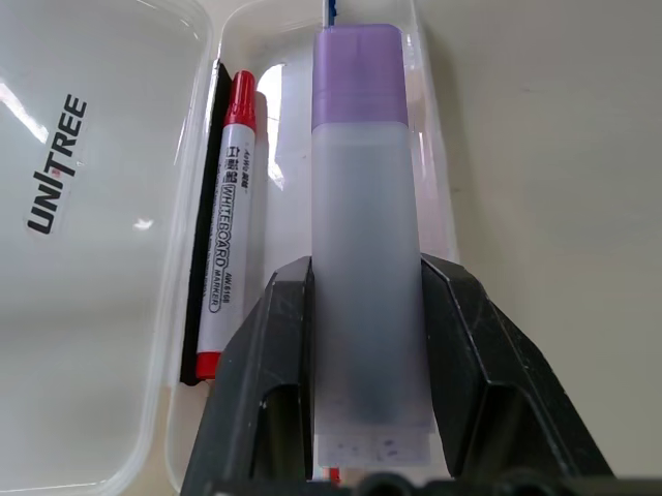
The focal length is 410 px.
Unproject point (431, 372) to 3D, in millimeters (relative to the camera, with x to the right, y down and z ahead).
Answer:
(20, 25, 80)

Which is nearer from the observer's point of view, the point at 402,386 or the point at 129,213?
the point at 402,386

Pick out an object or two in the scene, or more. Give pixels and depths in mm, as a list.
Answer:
- red marker (222, 228): 149 mm
- lid (72, 248): 129 mm

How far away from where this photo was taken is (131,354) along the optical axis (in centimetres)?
13.0

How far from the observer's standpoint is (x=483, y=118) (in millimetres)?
152

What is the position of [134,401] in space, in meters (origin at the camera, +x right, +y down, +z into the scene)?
(-0.061, 0.048, 0.126)

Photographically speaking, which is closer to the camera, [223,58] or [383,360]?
[383,360]

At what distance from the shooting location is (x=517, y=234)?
0.129 metres

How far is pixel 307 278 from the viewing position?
8.6 cm

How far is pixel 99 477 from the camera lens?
11.3cm

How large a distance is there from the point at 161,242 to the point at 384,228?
93 millimetres

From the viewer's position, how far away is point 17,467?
0.340 ft

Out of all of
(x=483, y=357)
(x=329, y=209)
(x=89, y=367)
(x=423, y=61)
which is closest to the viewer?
(x=483, y=357)

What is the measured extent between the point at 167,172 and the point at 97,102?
0.034 metres

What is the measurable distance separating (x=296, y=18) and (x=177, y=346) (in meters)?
0.157

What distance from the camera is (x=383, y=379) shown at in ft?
0.268

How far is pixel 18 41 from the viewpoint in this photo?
5.32 inches

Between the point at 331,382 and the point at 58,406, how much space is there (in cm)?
8.4
